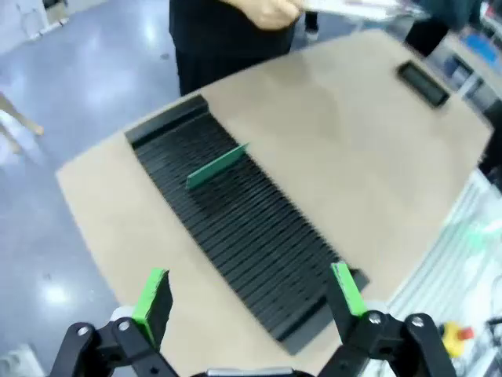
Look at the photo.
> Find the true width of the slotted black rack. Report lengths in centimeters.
Roughly 17.2 centimeters
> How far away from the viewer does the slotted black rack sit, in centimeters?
Roughly 45.3 centimeters
